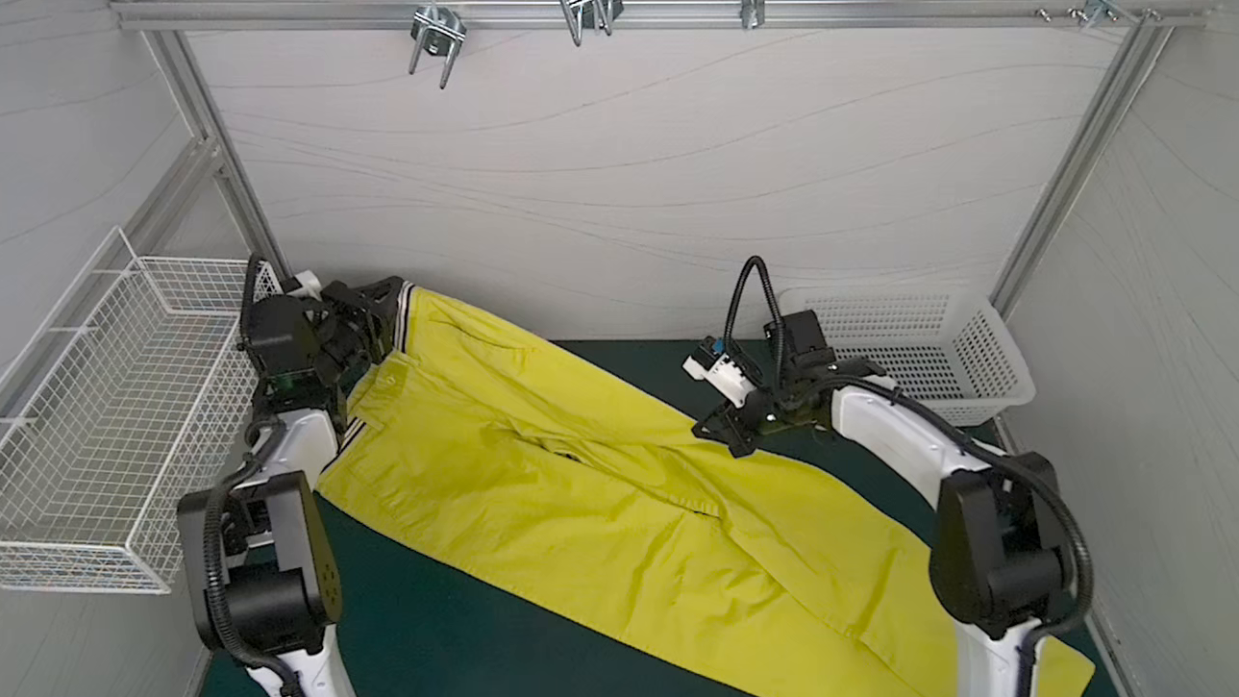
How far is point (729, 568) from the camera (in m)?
0.96
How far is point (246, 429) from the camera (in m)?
0.70
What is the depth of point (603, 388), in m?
0.94
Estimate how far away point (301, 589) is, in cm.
54.0
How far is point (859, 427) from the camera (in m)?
0.69
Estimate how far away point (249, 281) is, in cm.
73.6
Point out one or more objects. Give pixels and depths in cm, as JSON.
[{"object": "horizontal aluminium top rail", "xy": [1045, 1], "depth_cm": 79.6}]
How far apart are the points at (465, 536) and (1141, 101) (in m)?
1.07
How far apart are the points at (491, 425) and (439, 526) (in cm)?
17.8
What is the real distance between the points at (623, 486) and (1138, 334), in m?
0.70
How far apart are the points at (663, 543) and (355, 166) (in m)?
0.69
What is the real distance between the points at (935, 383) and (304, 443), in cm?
97.3
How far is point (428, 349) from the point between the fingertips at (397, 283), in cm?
9.4
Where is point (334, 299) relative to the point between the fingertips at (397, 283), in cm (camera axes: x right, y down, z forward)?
-4.4, 3.6, -9.3
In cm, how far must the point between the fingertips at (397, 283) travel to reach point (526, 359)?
19.2
